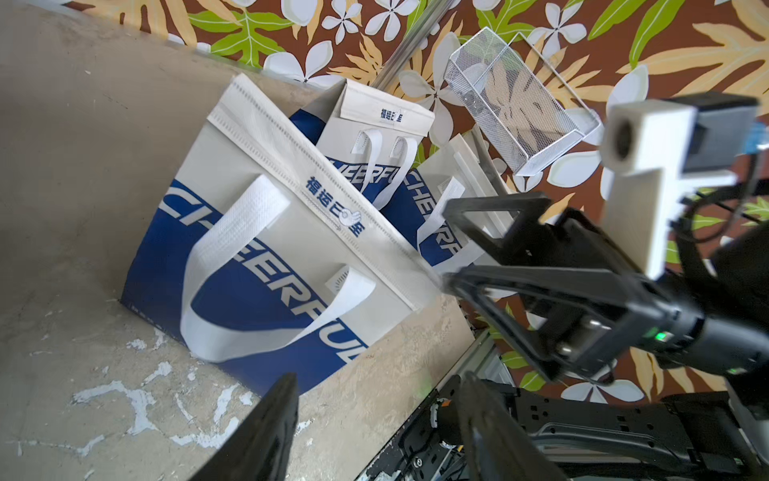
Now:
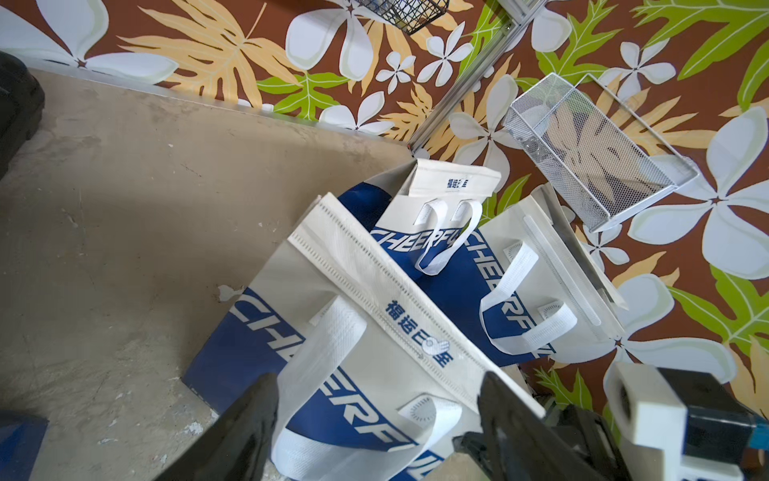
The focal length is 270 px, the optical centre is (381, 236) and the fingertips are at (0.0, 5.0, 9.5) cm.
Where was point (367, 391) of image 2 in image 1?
[300, 271]
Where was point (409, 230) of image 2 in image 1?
[347, 158]
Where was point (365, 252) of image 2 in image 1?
[281, 131]
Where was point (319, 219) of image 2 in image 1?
[235, 98]
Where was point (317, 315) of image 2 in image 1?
[243, 194]
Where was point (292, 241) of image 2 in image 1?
[211, 121]
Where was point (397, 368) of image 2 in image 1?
[320, 244]
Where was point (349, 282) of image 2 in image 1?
[270, 161]
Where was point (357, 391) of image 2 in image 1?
[291, 271]
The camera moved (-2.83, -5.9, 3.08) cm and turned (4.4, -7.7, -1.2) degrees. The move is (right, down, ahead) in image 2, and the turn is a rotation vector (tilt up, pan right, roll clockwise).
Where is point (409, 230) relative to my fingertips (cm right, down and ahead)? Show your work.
Same point in image 1: (347, 158)
Lens distortion: small, but non-square pixels can throw off triangulation
Depth ≈ 32.0 cm
Right of the camera = (x − centre x) × depth / focal length = (409 − 381) × 32.0 / 270 = 3.3 cm
Down from the camera = (y − centre y) × depth / focal length = (230 − 236) × 32.0 / 270 = -0.7 cm
From the fingertips = (right, down, depth) − fingertips = (3.3, -0.7, 32.0) − (0.0, 5.0, 9.5) = (3.3, -5.7, 22.5) cm
Between the fingers? no
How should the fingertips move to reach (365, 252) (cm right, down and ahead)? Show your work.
Same point in image 1: (281, 131)
Lens distortion: small, but non-square pixels can throw off triangulation
Depth ≈ 15.5 cm
Right of the camera = (x − centre x) × depth / focal length = (365 − 381) × 15.5 / 270 = -0.9 cm
Down from the camera = (y − centre y) × depth / focal length = (252 − 236) × 15.5 / 270 = 0.9 cm
From the fingertips = (right, down, depth) − fingertips = (-0.9, 0.9, 15.5) − (0.0, 5.0, 9.5) = (-0.9, -4.1, 6.0) cm
Between the fingers? no
